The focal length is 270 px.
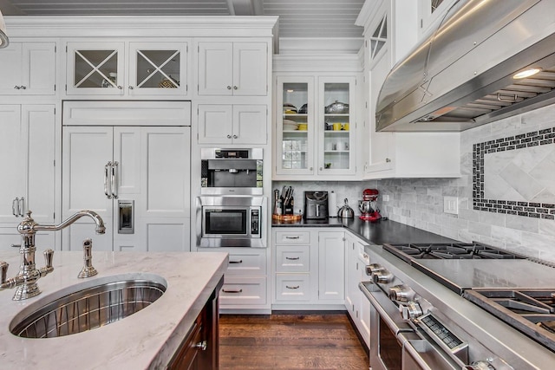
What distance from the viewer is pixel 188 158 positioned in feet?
8.30

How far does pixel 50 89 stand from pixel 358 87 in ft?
9.86

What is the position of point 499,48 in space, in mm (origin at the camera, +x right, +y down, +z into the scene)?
(606, -373, 744)

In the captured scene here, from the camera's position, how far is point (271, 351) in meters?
2.10

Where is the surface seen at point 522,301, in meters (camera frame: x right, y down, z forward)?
(0.73, 0.34, 0.81)

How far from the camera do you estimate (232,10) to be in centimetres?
265

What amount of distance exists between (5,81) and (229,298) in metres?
2.89

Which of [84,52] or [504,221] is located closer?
[504,221]

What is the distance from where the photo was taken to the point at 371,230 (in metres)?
2.26

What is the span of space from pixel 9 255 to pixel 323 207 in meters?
2.49

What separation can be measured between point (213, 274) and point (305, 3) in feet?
8.29

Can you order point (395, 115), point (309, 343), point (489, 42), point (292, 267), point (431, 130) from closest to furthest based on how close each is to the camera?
1. point (489, 42)
2. point (395, 115)
3. point (431, 130)
4. point (309, 343)
5. point (292, 267)

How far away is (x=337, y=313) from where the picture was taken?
2674 millimetres

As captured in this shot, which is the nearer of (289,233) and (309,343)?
(309,343)

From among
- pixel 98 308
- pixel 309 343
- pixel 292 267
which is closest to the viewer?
pixel 98 308

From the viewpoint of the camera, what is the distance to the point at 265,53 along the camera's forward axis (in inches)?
100

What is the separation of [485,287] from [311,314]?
203 cm

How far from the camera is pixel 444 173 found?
5.81ft

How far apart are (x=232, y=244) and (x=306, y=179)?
1.05 m

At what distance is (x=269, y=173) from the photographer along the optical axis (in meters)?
2.55

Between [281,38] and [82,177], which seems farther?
[281,38]

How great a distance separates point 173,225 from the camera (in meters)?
2.52

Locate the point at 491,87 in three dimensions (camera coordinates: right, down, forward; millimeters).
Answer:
(729, -334, 932)
